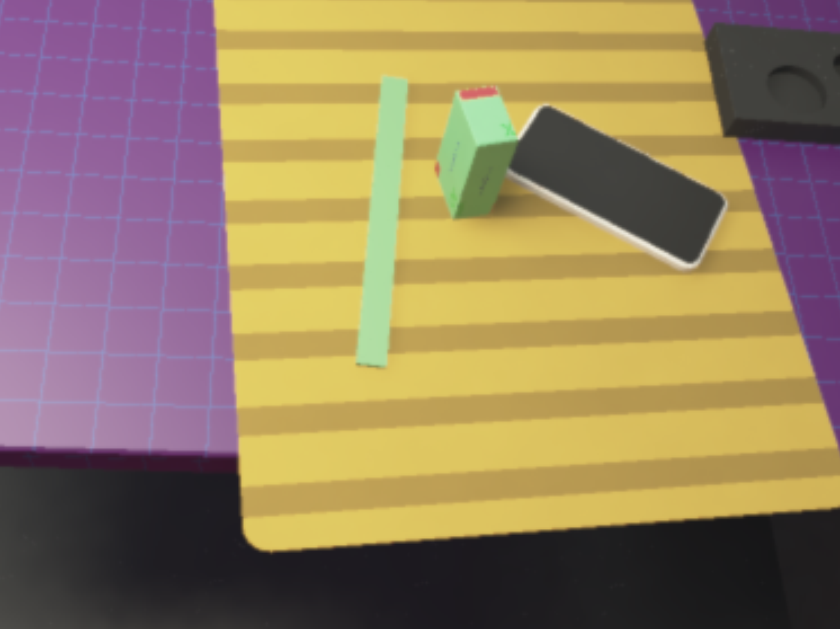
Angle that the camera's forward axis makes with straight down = 30 degrees
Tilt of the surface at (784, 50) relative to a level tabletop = 0 degrees
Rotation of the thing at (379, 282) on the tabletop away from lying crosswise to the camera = 87 degrees
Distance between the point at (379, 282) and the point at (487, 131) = 11.1 cm
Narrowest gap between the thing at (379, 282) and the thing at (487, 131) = 2.2 cm
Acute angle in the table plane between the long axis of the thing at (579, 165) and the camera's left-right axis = 28 degrees
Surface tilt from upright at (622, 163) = 90 degrees
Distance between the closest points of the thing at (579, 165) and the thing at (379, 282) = 6.6 cm
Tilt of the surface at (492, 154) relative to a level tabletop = 89 degrees
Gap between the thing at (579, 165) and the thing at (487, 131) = 1.8 cm
